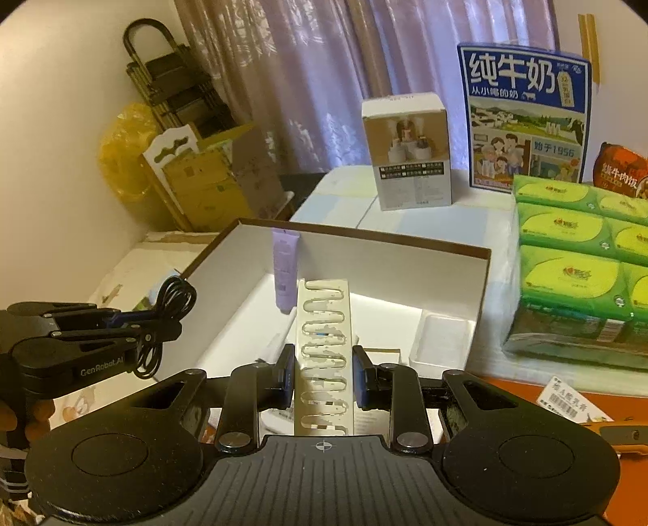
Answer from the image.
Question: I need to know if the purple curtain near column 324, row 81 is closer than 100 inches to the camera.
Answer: yes

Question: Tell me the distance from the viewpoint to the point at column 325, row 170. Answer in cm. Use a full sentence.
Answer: The camera is separated from the point at column 325, row 170 by 174.1 centimetres.

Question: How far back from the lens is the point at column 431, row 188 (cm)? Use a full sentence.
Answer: In camera coordinates, the point at column 431, row 188 has a depth of 48.7 centimetres.

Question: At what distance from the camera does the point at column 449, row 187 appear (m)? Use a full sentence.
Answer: The camera sees the point at column 449, row 187 at a depth of 0.479 metres.

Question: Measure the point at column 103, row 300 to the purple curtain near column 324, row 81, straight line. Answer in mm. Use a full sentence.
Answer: distance from the point at column 103, row 300 to the purple curtain near column 324, row 81 is roughly 1536 millimetres

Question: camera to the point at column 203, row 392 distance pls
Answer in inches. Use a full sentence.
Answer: From the viewpoint of this photo, the point at column 203, row 392 is 3.3 inches away.

